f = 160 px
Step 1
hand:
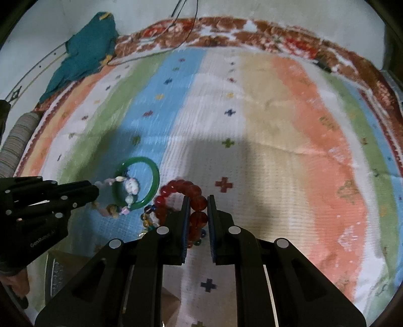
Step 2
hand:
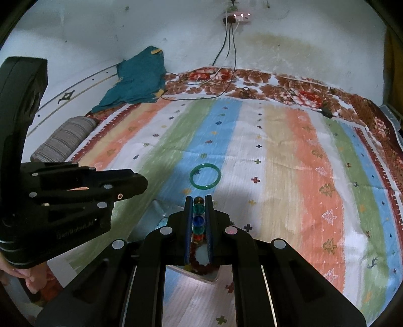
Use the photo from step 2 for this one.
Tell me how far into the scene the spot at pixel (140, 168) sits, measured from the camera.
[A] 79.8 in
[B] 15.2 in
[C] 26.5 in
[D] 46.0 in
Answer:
[B]
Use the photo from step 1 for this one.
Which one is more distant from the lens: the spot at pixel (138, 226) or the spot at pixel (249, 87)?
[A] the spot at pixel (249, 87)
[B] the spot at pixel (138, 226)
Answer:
[A]
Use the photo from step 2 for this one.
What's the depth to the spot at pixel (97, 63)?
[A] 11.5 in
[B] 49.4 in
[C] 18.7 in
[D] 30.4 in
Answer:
[D]
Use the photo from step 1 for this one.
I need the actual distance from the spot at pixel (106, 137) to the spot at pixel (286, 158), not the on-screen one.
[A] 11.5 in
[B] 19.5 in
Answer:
[A]
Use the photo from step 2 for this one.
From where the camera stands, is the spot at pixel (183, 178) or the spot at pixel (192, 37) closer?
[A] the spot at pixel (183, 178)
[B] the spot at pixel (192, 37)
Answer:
[A]
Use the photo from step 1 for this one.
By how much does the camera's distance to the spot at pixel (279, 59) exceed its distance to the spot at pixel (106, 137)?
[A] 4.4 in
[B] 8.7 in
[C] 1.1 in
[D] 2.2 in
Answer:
[A]
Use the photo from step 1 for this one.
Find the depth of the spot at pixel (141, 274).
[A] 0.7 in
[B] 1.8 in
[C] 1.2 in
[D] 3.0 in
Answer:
[B]
